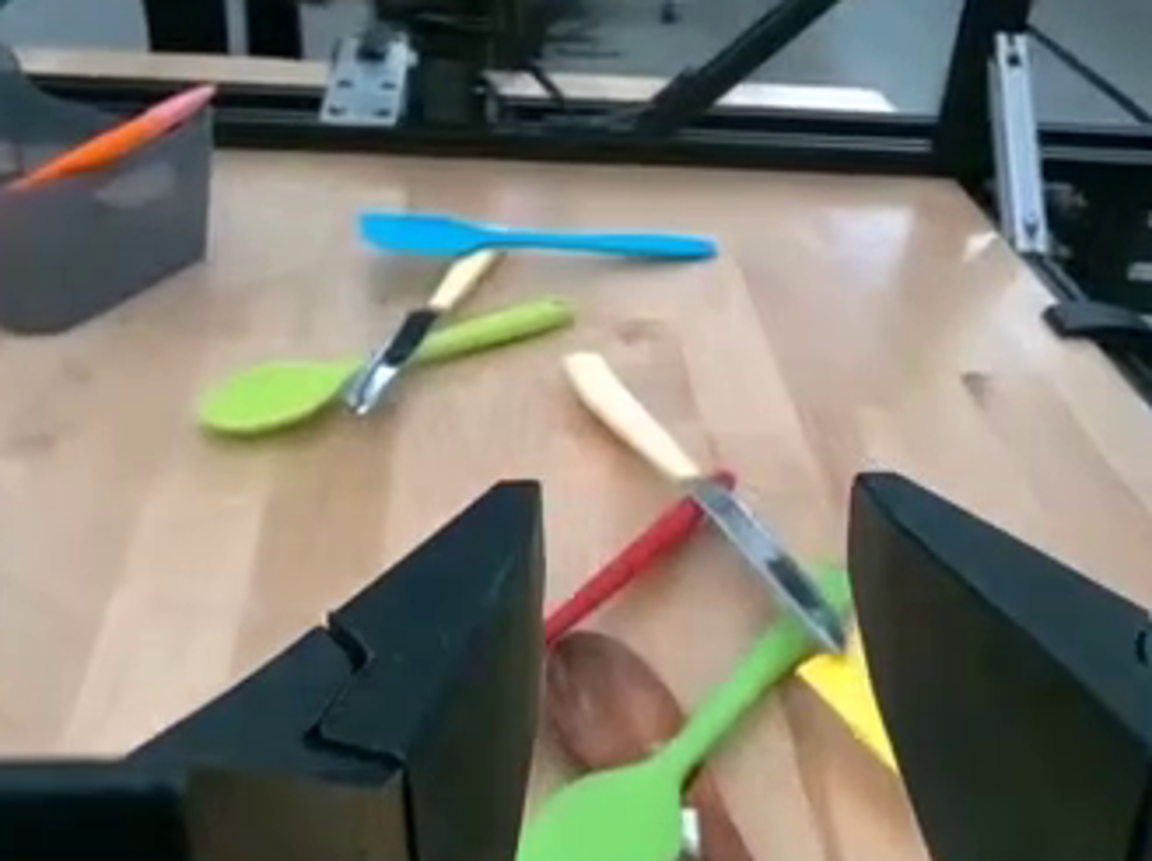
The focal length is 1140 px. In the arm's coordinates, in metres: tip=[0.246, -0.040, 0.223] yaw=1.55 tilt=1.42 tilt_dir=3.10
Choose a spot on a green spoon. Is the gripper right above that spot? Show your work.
Green spoon: pixel (600, 841)
Spot straight below the gripper: below the picture
Gap right in the picture ≈ 0.013 m
Gap up in the picture ≈ 0.121 m
Picture right, in the arm's axes = (cos(yaw), sin(yaw)) = (cos(1.55), sin(1.55)) = (0.021, 1.000)
Picture up, in the arm's axes = (-sin(yaw), cos(yaw)) = (-1.000, 0.021)
Move = gap right * picture right + gap up * picture up = 0.013 * (0.021, 1.000) + 0.121 * (-1.000, 0.021) = (-0.121, 0.016) m
New position = tip + move = (0.246, -0.040) + (-0.121, 0.016) = (0.125, -0.024) m
Length of the move = sqrt((-0.121)^2 + 0.016^2) = 0.122 m
Lined up (within 0.02 m)? 0.122 >= 0.02, so no
